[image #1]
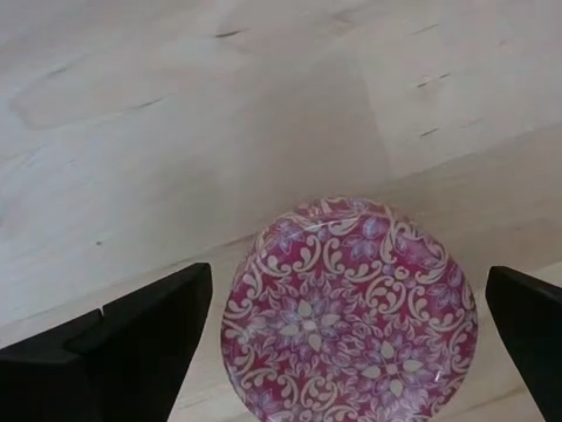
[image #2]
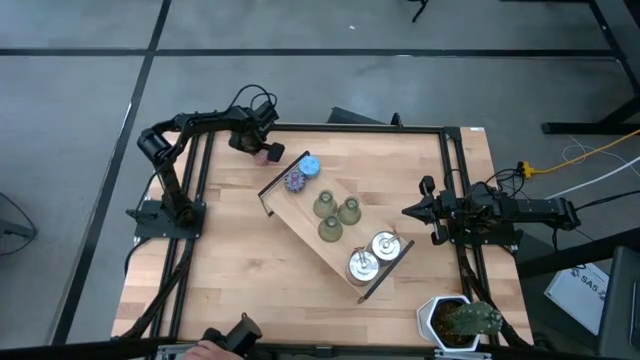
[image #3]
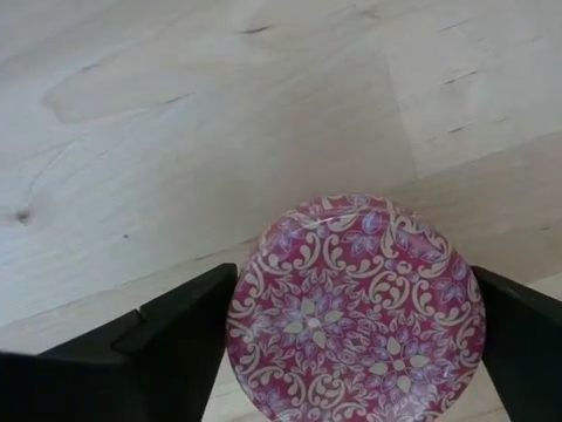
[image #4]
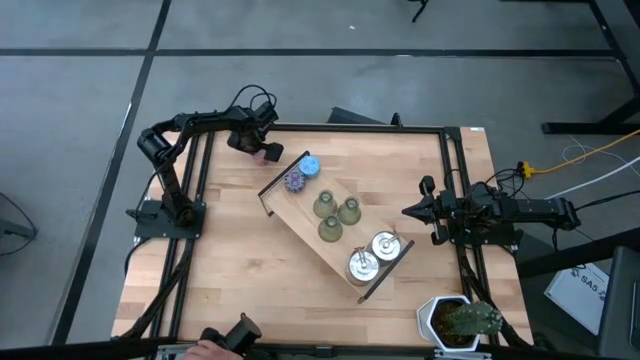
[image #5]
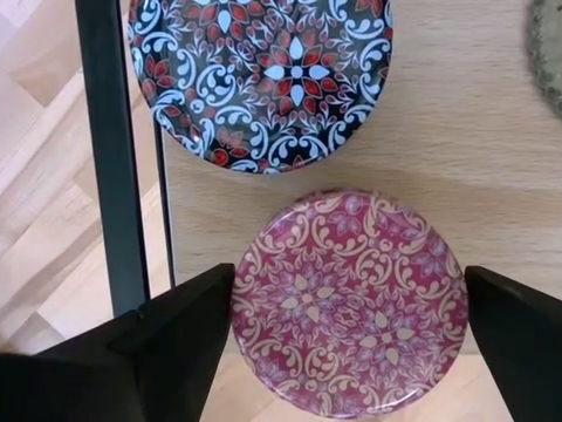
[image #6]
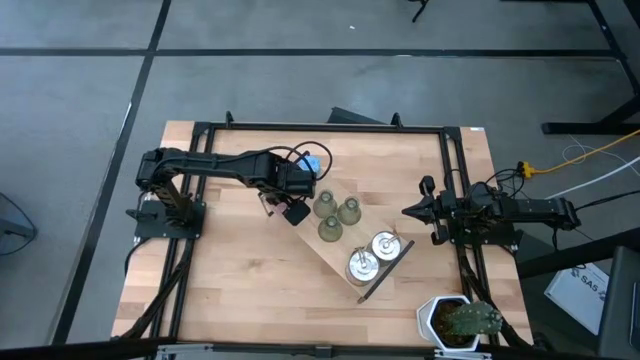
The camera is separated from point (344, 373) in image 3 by 8.9cm.
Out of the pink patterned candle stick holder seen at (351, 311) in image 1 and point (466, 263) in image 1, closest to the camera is the pink patterned candle stick holder seen at (351, 311) in image 1.
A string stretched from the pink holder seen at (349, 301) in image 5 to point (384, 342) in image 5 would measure 1.3cm.
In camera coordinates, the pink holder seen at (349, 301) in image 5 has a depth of 9.1cm.
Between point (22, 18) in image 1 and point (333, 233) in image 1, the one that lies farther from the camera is point (22, 18) in image 1.
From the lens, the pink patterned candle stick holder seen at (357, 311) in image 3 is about 8.6cm away.
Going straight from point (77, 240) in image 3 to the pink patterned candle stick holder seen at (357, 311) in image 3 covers 9.1cm.
